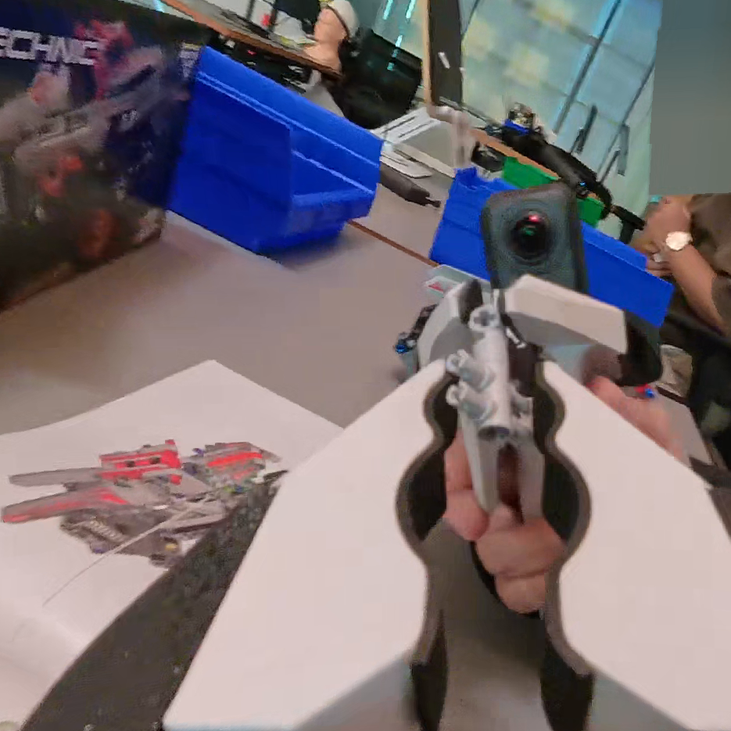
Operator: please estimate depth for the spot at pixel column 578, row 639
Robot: 6.6 cm
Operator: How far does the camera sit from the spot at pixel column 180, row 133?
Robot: 45.7 cm
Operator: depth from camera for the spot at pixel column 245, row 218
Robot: 53.5 cm
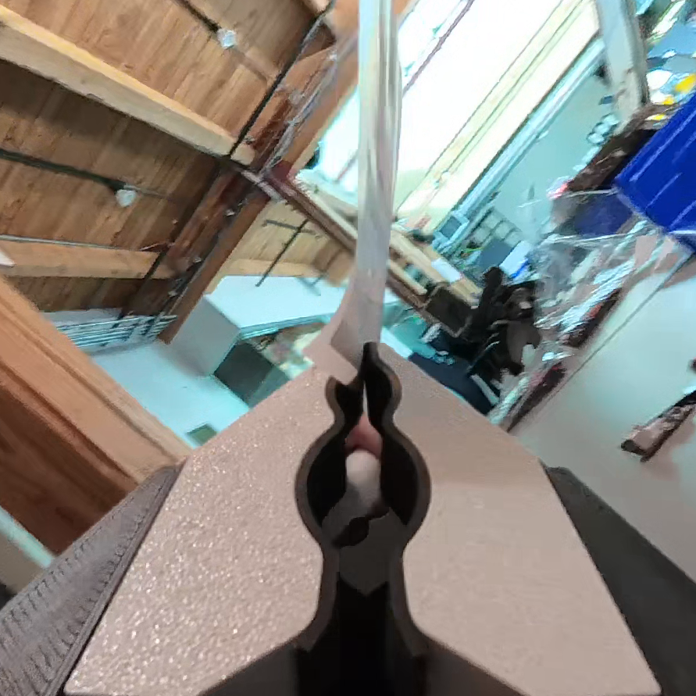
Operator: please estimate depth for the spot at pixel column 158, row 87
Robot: 442.3 cm
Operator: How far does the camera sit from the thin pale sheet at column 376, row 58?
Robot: 11.5 cm
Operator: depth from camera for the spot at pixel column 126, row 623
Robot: 6.9 cm
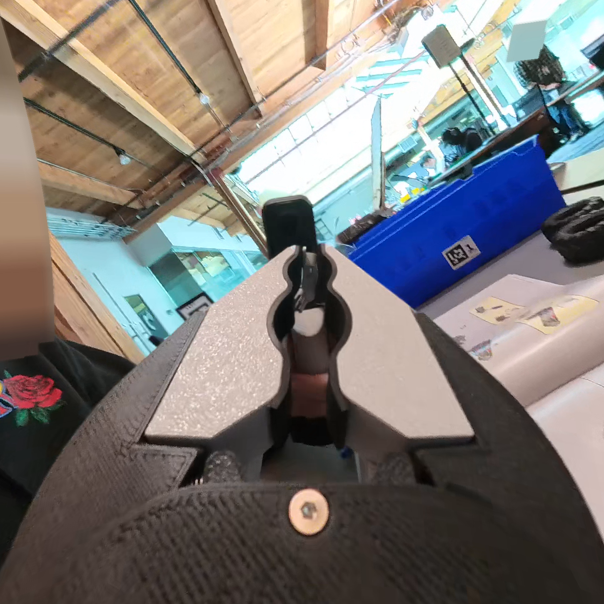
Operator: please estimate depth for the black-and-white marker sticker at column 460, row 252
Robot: 43.1 cm
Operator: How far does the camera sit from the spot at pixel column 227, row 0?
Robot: 311.5 cm
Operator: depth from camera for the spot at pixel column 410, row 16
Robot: 441.9 cm
